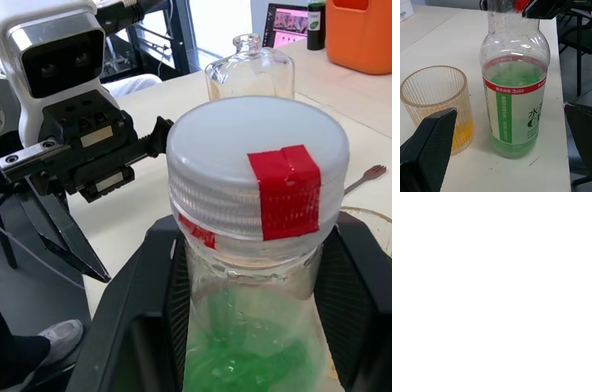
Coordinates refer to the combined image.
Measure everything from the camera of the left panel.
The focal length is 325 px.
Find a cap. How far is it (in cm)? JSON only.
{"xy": [257, 175], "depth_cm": 5.5}
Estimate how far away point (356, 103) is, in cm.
48.9
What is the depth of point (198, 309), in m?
0.088
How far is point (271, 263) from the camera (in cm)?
6.6
